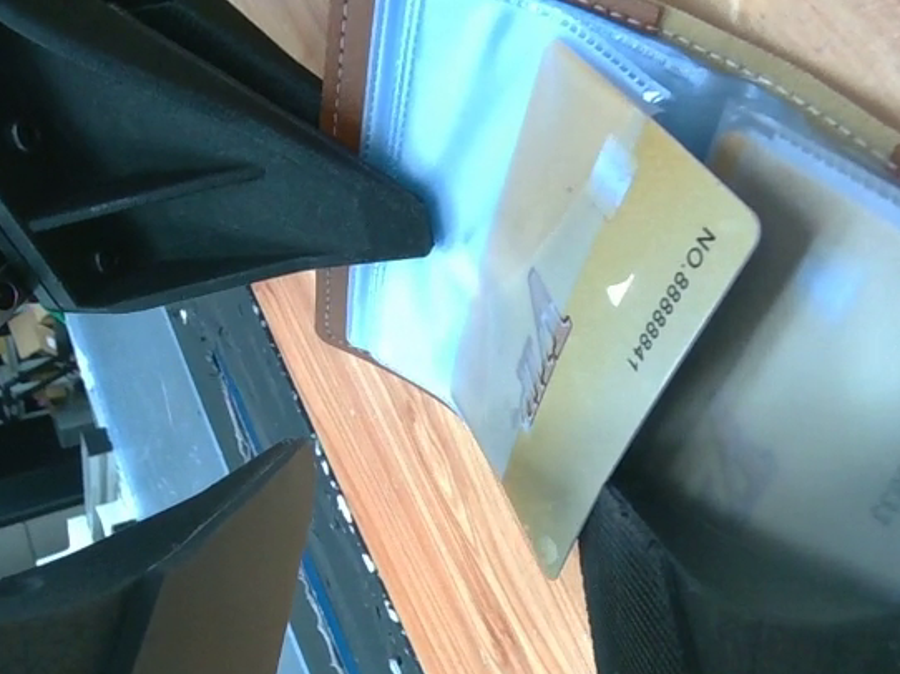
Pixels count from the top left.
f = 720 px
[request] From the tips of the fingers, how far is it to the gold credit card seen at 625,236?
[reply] I estimate 6.6 cm.
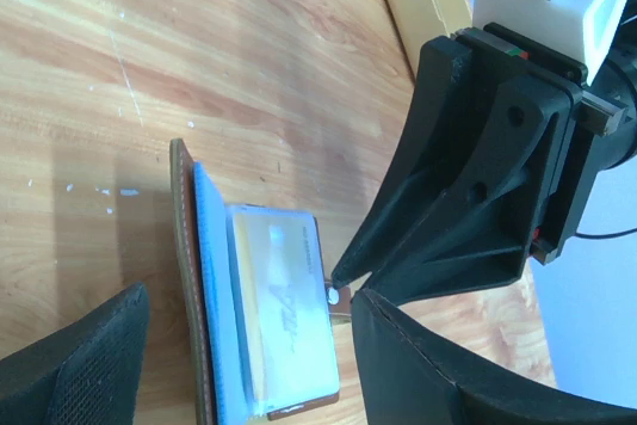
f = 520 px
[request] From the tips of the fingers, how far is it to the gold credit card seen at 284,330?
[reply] I estimate 9.6 cm.
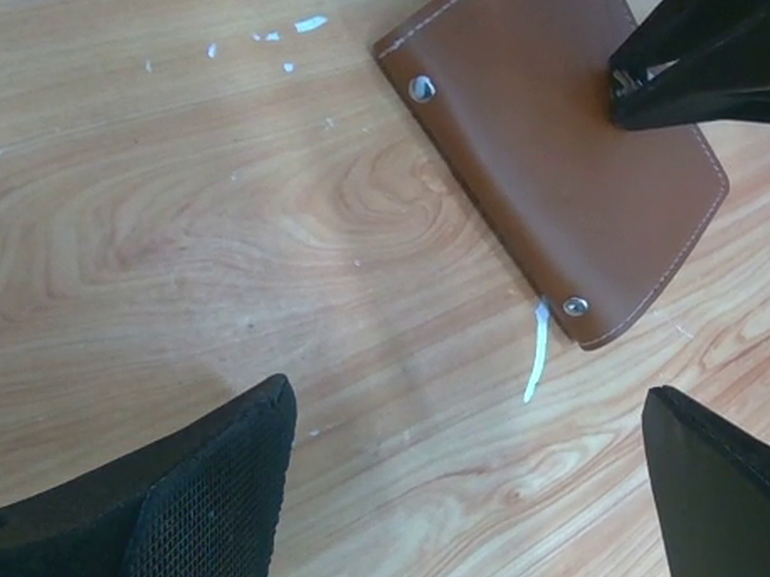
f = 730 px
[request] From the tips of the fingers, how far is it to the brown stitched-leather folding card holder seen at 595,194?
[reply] I estimate 8.7 cm.
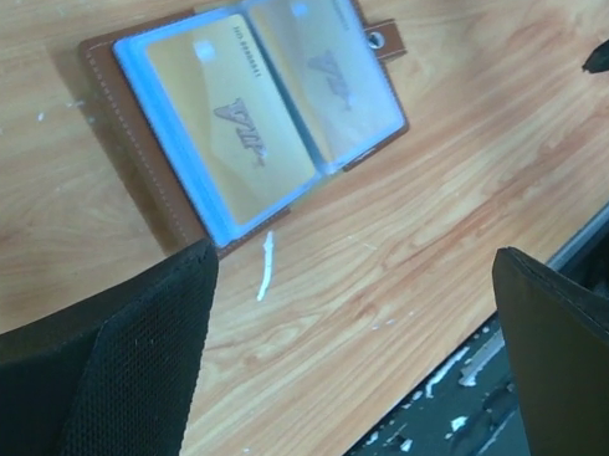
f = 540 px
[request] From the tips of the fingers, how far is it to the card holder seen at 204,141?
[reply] I estimate 11.2 cm.
